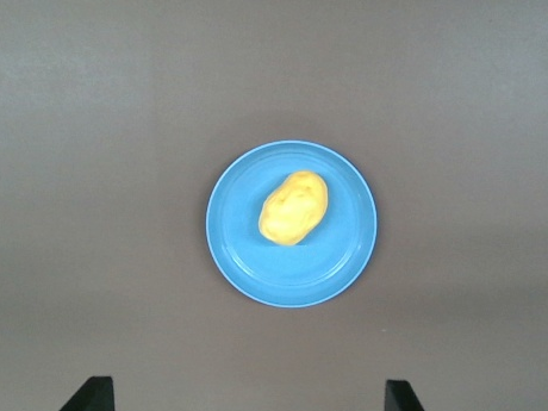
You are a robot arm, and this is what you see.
Should the hand be moved left or right to match up with the plate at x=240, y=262? left
Should the hand be moved left or right to match up with the potato? right
What's the approach-axis offset to the potato from the fingertips? about 35.2 centimeters
Please report the up or down distance, in the wrist camera image, between the gripper's pointing line and the potato. up: 3.5 centimeters
Forward gap along the gripper's axis between gripper tips and the plate? about 40.2 centimeters
